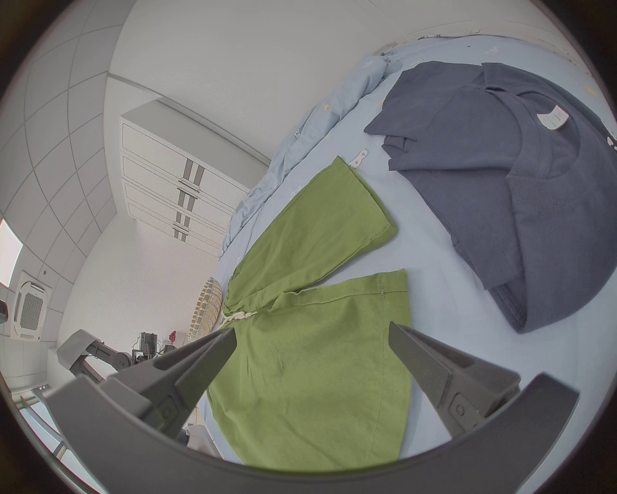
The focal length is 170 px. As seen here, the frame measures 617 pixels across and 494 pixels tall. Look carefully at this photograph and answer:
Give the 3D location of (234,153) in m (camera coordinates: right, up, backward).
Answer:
(-0.731, 0.933, -1.440)

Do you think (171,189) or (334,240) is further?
(171,189)

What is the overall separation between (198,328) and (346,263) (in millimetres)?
590

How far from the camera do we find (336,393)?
4.57 inches

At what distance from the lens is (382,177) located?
0.207 meters

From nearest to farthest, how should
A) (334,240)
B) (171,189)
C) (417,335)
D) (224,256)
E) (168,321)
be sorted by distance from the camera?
(417,335) → (334,240) → (224,256) → (171,189) → (168,321)

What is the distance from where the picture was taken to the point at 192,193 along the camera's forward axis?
143.2 cm

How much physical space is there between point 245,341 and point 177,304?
3544 mm

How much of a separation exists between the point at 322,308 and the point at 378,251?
3.17 inches

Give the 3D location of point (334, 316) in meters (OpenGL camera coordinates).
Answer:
(0.024, -0.062, -0.142)

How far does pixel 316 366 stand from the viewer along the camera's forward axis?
145 millimetres

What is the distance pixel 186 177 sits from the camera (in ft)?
4.213

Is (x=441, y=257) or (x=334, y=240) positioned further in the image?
(x=334, y=240)

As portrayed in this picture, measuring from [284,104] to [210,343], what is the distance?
1735mm

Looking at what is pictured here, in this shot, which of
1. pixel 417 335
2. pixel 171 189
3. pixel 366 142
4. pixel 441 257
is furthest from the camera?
pixel 171 189

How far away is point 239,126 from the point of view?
135.1 centimetres

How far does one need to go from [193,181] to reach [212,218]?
1.651 ft

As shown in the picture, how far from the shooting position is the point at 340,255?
0.191 metres

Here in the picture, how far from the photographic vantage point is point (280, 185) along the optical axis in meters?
0.681

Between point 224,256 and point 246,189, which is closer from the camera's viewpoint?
point 224,256

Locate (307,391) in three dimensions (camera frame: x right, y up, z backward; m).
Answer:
(-0.001, -0.148, -0.139)

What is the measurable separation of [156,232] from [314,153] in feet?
9.167

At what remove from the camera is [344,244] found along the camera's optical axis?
7.69 inches
